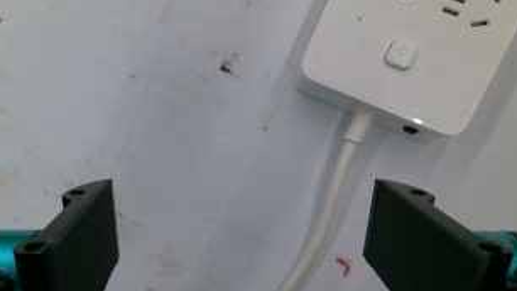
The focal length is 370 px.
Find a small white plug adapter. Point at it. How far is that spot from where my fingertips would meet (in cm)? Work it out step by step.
Where the fingertips would meet: at (240, 224), depth ≈ 11.4 cm
Small white plug adapter: at (404, 53), depth ≈ 17.4 cm
Forward = object depth - fingertip depth = 17.4 - 11.4 = 6.0 cm
Right of the fingertips ≈ 8.4 cm
Down from the fingertips ≈ -7.7 cm
Total distance = √(forward² + right² + down²) = √(6.0² + 8.4² + (-7.7)²) = 12.9 cm
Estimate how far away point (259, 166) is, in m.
0.217
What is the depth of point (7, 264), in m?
0.077
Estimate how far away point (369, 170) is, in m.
0.208
